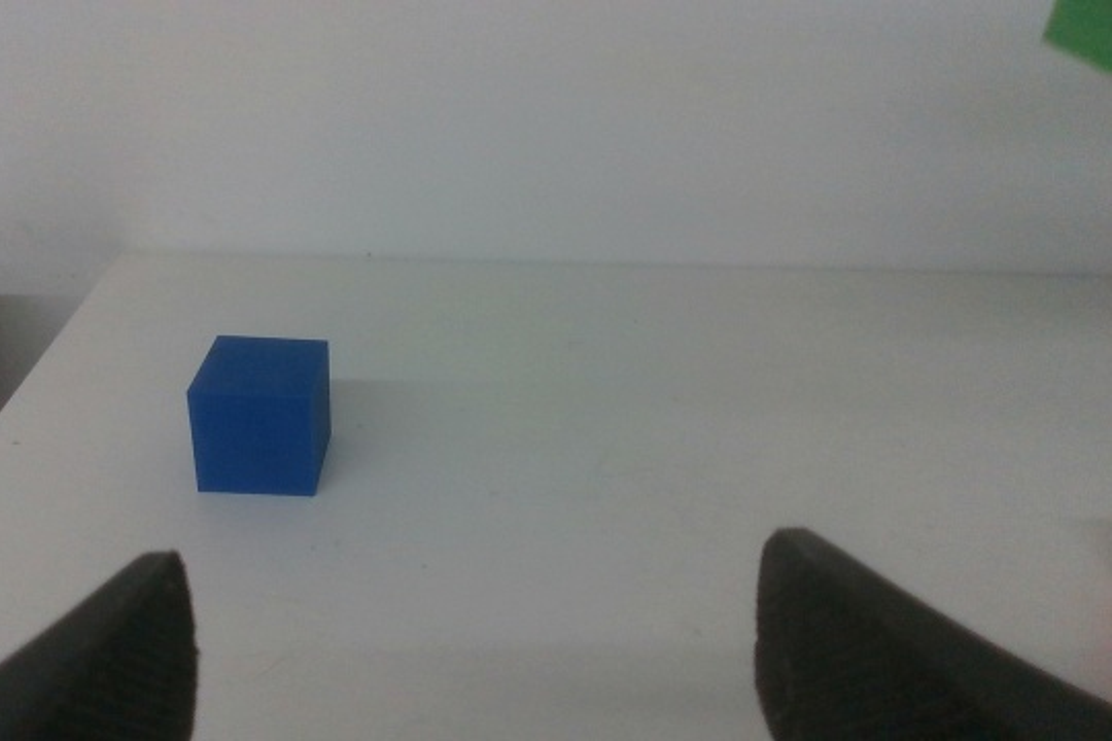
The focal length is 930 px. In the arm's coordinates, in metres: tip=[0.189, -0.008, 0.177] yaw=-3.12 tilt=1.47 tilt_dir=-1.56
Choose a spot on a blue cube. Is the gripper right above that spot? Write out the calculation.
Blue cube: at (258, 418)
Where the gripper would land: below the image
Offset right in the image ~ -0.080 m
Offset up in the image ~ 0.245 m
Image right, in the arm's axes = (cos(yaw), sin(yaw)) = (cos(-3.12), sin(-3.12)) = (-1.000, -0.022)
Image up, in the arm's axes = (-sin(yaw), cos(yaw)) = (0.022, -1.000)
Move = offset right * image right + offset up * image up = -0.080 * (-1.000, -0.022) + 0.245 * (0.022, -1.000) = (0.085, -0.243) m
New position = tip + move = (0.189, -0.008) + (0.085, -0.243) = (0.274, -0.251) m
Length of the move = sqrt(0.085**2 + (-0.243)**2) = 0.257 m
Lined up (within 0.02 m)? 0.257 >= 0.02, so no
